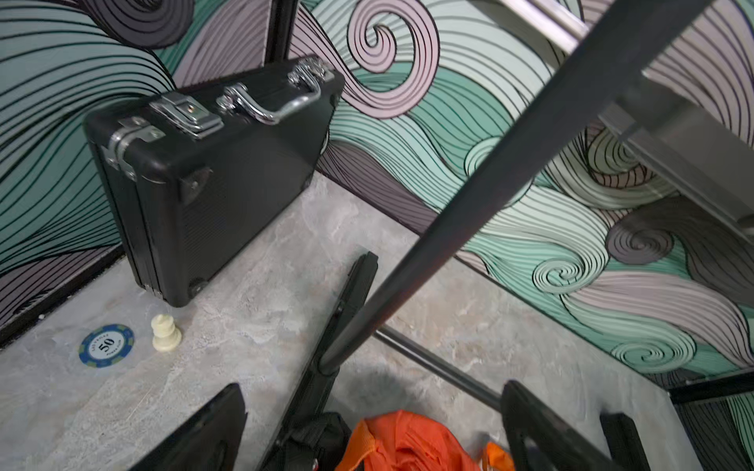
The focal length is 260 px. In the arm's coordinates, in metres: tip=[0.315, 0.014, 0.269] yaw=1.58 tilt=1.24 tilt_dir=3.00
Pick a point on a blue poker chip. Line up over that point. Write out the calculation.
Blue poker chip: pixel (106, 345)
Where the gripper would land: (272, 455)
Error right in the image ≈ -0.183 m
Error up in the image ≈ 0.081 m
Image right, in the arm's axes = (cos(yaw), sin(yaw)) = (cos(1.58), sin(1.58)) = (-0.009, 1.000)
Image up, in the arm's axes = (-sin(yaw), cos(yaw)) = (-1.000, -0.009)
Move = error right × image right + error up × image up = -0.183 × (-0.009, 1.000) + 0.081 × (-1.000, -0.009) = (-0.079, -0.184) m
Goal = tip + move = (0.315, 0.014) + (-0.079, -0.184) = (0.236, -0.170) m
Length of the move = √((-0.079)² + (-0.184)²) = 0.200 m
Lined up before moving (within 0.02 m)? 0.200 ≥ 0.02, so no
